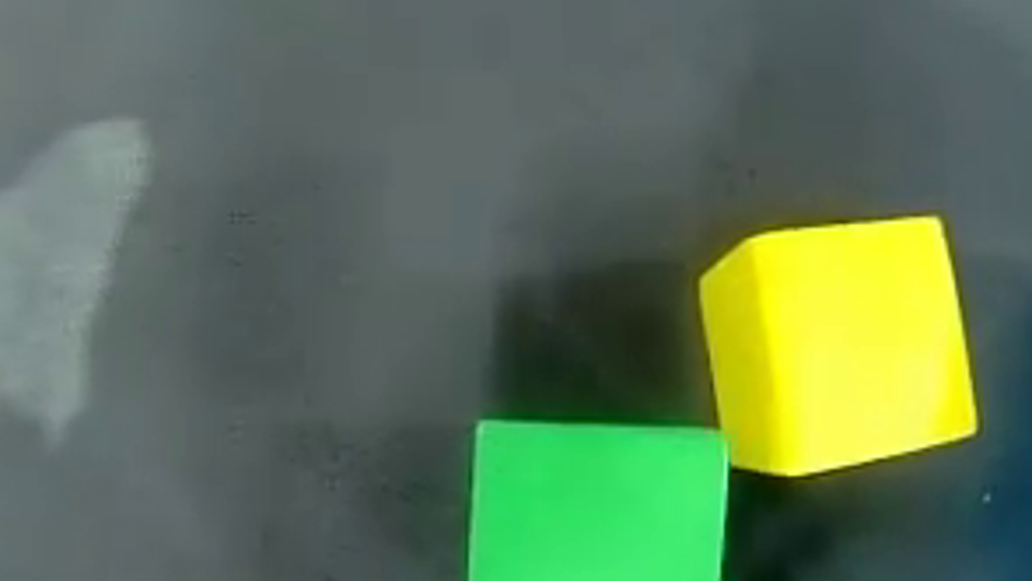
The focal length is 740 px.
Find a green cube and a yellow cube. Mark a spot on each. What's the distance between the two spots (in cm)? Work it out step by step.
Green cube: at (599, 551), depth: about 8.0 cm
Yellow cube: at (837, 344), depth: about 8.2 cm
Difference in the image plane: about 3.7 cm
Depth difference = 8.2 - 8.0 = 0.2 cm
Straight-line distance = sqrt(difference in the image plane^2 + depth difference^2) = sqrt(3.7^2 + 0.2^2) = 3.7 cm
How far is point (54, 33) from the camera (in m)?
0.116
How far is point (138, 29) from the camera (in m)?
0.116
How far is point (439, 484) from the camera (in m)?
0.111
